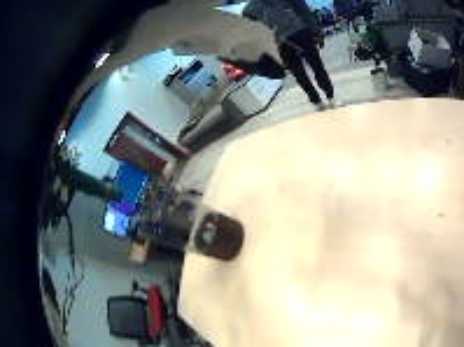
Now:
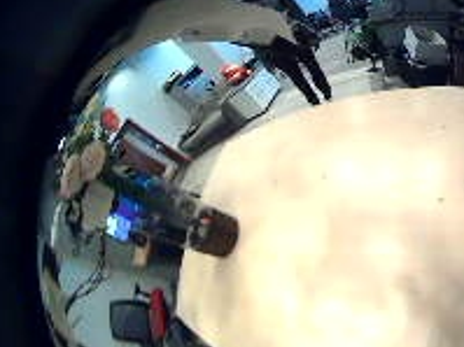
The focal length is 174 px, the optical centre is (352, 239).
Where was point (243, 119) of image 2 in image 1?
[245, 115]
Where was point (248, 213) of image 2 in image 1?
[251, 216]
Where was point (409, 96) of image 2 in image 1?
[411, 107]
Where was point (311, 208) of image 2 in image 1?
[314, 215]
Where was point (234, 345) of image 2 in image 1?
[236, 345]
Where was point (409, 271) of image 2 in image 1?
[407, 279]
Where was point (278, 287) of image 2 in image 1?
[282, 290]
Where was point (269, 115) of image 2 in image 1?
[270, 112]
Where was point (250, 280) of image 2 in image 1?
[254, 283]
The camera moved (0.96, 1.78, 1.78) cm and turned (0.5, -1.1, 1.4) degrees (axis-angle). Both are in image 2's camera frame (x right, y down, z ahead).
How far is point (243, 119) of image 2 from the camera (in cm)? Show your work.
Match in image 1: (245, 115)
Lens distortion: too large to triangulate
Depth ≈ 208.3 cm
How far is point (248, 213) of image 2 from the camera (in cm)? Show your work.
Match in image 1: (251, 216)
Lens distortion: too large to triangulate
Depth ≈ 41.7 cm
